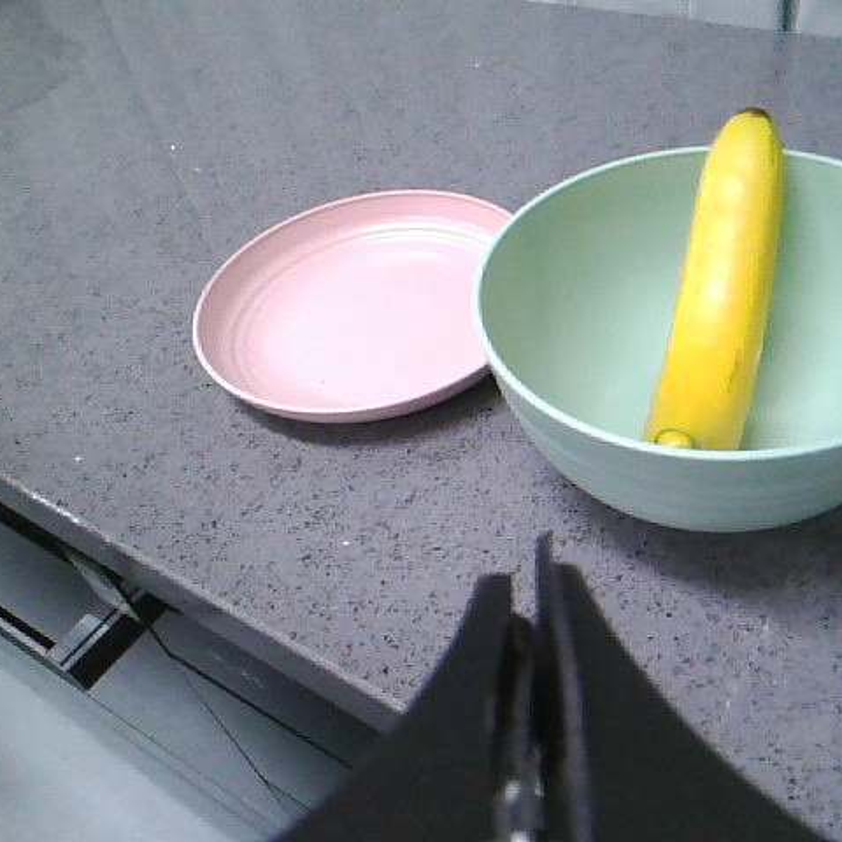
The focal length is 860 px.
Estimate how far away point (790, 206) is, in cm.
40.5
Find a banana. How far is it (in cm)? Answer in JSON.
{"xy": [706, 385], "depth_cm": 34.7}
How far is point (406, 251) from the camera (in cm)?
53.9
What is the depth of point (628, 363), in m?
0.43
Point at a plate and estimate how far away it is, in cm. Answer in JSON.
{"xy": [335, 320], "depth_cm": 50.1}
